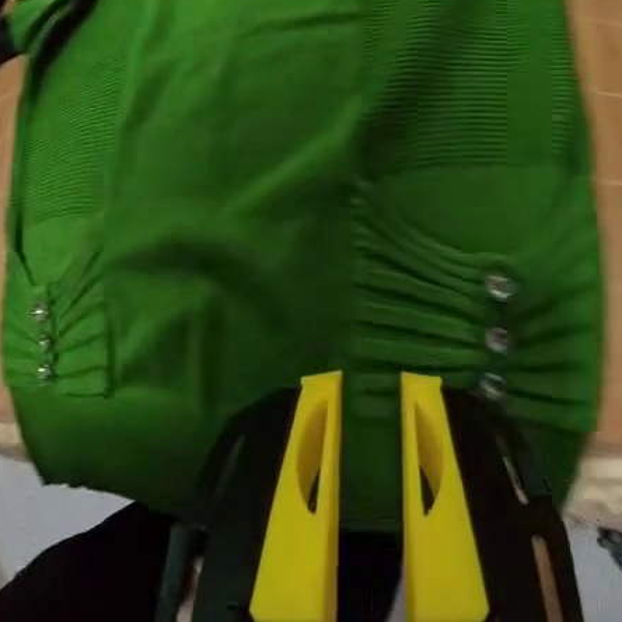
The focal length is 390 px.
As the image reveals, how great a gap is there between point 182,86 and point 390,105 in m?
0.180

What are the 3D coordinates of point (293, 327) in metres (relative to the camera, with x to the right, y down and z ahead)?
(-0.013, 0.012, 0.297)

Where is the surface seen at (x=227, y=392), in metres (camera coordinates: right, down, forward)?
(-0.069, 0.065, 0.314)

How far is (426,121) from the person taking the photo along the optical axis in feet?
0.875

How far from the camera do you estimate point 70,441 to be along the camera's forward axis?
37.3cm

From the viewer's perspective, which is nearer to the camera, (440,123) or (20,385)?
(440,123)

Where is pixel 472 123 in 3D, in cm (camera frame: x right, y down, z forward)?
(11.1, -14.1, 25.8)

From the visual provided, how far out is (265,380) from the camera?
30.5cm

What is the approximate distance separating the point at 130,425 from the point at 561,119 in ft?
1.445

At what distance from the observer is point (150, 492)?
35.5 cm

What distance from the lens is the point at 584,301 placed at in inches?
9.08

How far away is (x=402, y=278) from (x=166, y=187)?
21.0 cm

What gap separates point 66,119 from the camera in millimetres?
357

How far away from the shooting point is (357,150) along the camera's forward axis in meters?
0.278

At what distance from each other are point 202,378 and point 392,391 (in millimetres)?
156

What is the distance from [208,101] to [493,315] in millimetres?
284

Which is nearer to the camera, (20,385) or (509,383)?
(509,383)

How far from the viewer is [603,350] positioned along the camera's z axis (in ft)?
0.740

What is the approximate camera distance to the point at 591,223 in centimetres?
22.9

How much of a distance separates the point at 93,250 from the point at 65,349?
10.4cm
